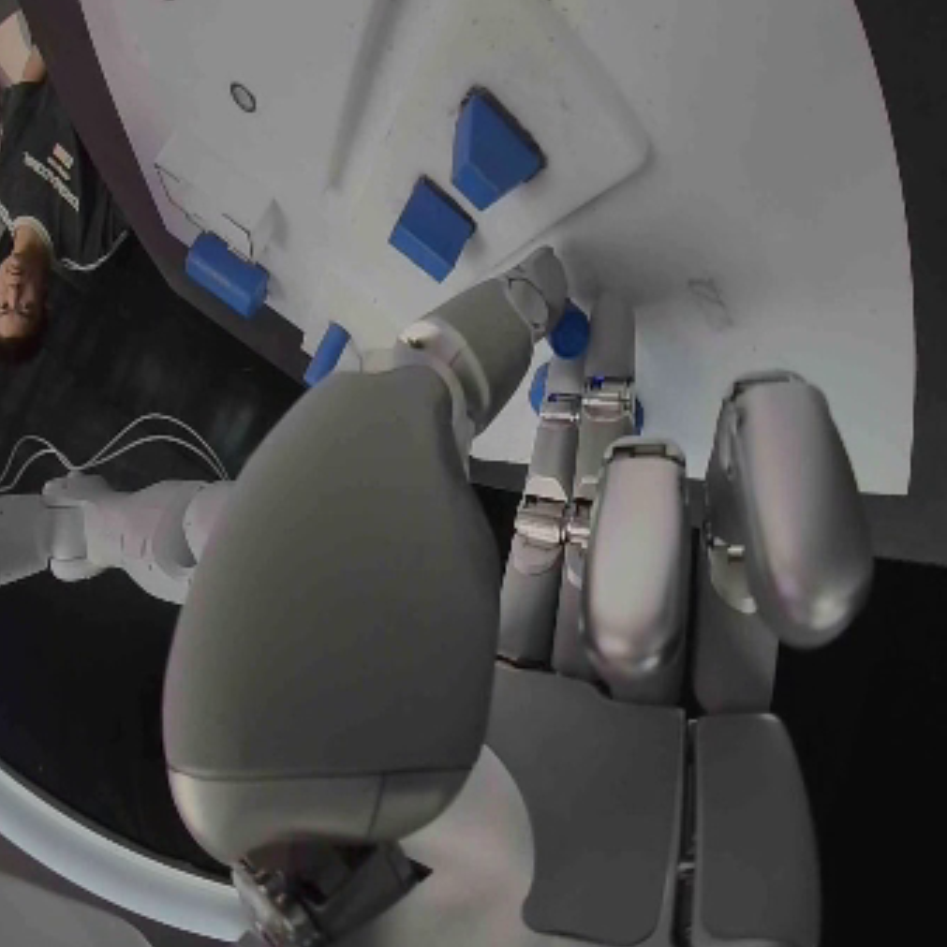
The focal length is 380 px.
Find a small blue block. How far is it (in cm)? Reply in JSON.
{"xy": [490, 155], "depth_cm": 7.9}
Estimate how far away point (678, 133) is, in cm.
7.1
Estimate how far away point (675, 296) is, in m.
0.111
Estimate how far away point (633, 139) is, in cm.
7.2
